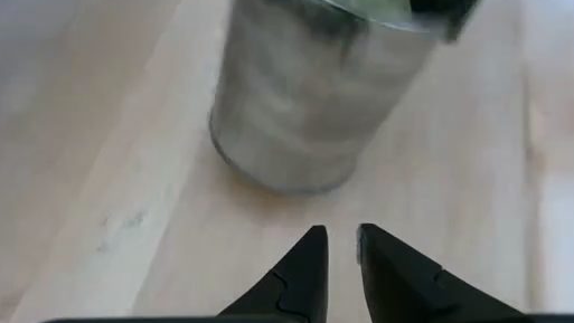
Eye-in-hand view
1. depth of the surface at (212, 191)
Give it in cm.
The surface at (212, 191) sits about 18.9 cm away.
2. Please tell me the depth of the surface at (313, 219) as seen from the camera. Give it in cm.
Roughly 18.7 cm from the viewpoint.
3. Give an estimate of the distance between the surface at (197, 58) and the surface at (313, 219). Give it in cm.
That's roughly 11.9 cm.
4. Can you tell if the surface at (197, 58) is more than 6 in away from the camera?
yes
